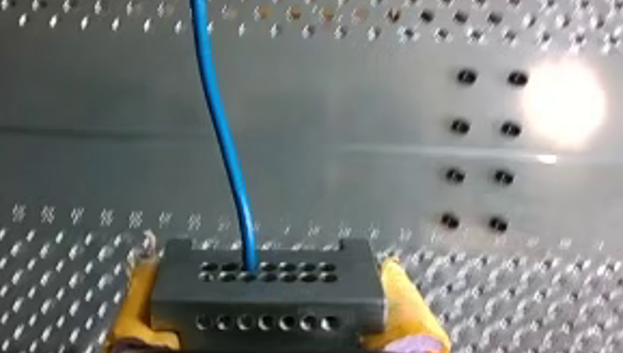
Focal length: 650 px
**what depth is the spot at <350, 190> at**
16.7 inches

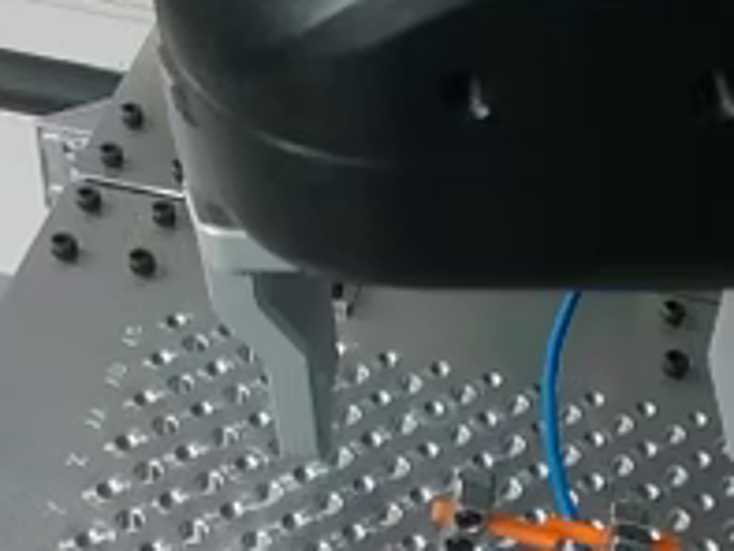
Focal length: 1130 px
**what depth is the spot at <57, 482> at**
14.4 inches

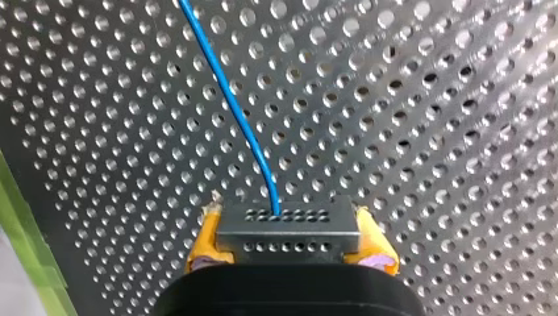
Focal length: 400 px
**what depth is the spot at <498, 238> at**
10.6 inches

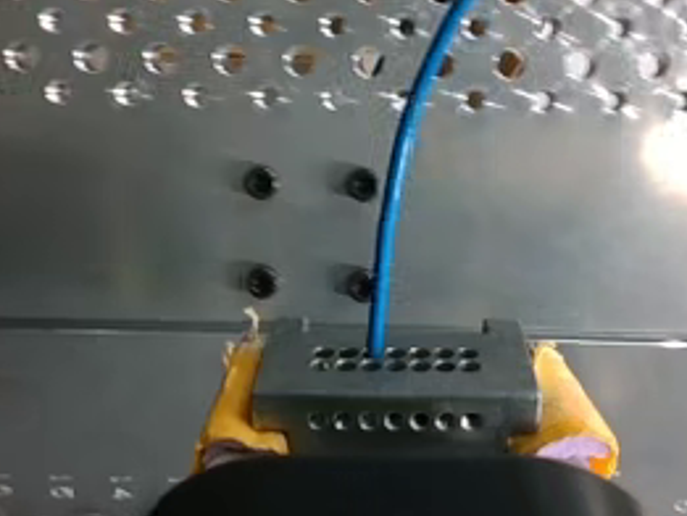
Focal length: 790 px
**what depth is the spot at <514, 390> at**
4.4 inches

